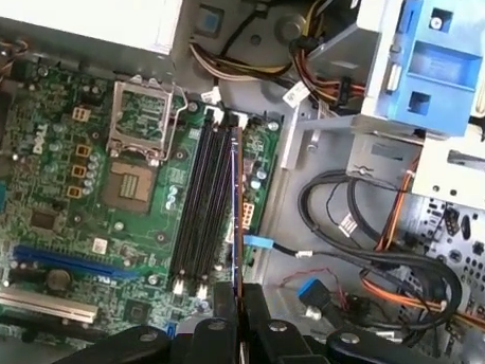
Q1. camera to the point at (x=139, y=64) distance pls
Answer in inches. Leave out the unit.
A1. 10.6

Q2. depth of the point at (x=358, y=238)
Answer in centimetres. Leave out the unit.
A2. 39.1

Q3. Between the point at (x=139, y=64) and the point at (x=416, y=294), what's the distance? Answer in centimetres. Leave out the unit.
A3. 25.5

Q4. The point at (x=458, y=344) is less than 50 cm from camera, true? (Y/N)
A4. Y

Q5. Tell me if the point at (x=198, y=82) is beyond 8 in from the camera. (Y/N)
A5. Y

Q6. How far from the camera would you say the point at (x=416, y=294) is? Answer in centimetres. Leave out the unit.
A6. 31.5

